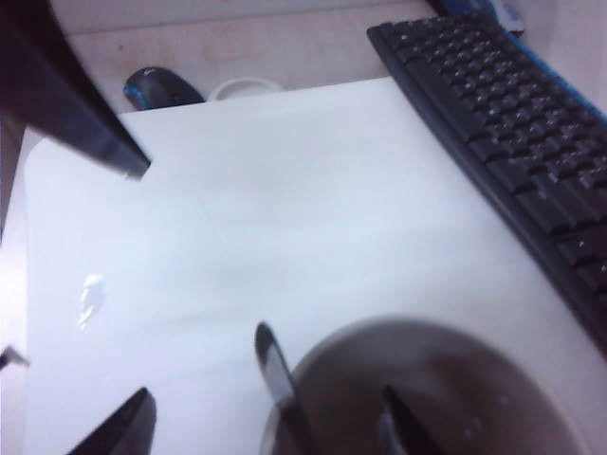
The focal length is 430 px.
| left or right from the fingertips to the mouse near [153, 87] | left |
| gripper advance to level with the mouse near [153, 87] (mm) | 390 |
| the black keyboard near [524, 135] offset from the jaw tips along pointing direction (mm) | 268 |
| L/R of the black keyboard near [524, 135] w.r.t. gripper | right |
